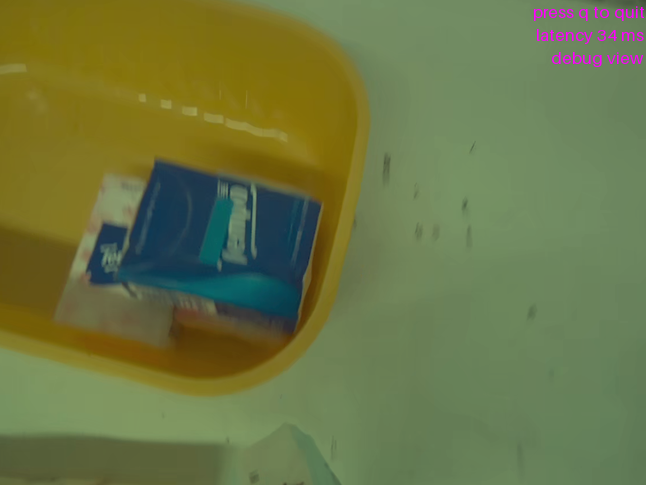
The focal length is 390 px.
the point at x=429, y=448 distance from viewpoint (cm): 20
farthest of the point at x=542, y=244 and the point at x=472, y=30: point at x=472, y=30
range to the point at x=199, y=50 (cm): 21
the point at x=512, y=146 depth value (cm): 29
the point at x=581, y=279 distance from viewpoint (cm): 26
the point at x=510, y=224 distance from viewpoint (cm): 26
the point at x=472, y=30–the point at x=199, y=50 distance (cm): 21
